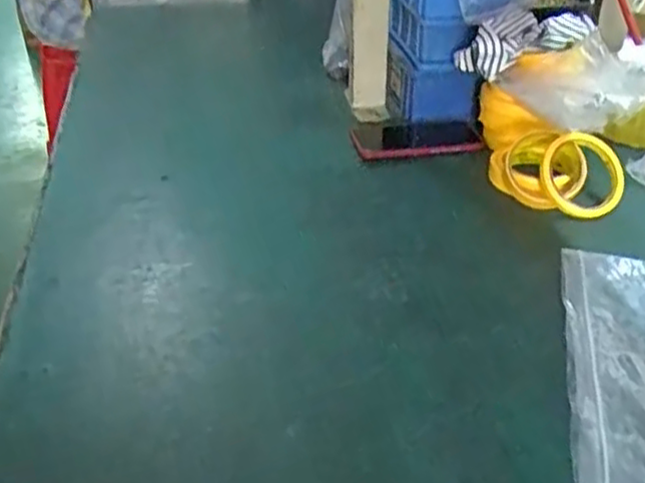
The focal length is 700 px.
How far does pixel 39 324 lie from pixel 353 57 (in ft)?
2.051

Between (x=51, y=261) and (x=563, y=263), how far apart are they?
20.49 inches

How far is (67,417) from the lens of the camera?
20.70 inches

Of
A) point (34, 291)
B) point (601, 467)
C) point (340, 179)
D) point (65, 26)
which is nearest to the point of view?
point (601, 467)

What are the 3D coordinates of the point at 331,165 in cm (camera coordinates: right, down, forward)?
(1.1, -9.4, 86.2)

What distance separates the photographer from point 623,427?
19.32 inches

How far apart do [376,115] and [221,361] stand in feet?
1.699

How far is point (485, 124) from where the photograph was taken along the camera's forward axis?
3.044 ft

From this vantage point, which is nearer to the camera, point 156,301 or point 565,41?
point 156,301

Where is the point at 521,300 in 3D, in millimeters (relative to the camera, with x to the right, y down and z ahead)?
(184, 54, 640)

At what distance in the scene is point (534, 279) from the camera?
2.196 feet

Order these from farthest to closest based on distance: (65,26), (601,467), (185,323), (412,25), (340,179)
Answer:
(65,26) → (412,25) → (340,179) → (185,323) → (601,467)

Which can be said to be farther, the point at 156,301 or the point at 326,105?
the point at 326,105

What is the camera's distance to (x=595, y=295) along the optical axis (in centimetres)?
62.7

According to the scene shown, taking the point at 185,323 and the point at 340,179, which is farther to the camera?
the point at 340,179

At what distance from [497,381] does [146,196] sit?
0.503 meters

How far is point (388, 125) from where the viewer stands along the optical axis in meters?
0.969

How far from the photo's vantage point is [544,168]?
778 mm

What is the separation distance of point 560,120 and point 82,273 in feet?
1.848

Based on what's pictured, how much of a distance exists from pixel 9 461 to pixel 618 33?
3.199 feet

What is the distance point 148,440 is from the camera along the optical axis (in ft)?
1.664

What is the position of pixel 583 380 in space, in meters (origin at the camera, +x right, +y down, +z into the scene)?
(0.202, 0.107, 0.536)

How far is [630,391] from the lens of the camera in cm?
52.7
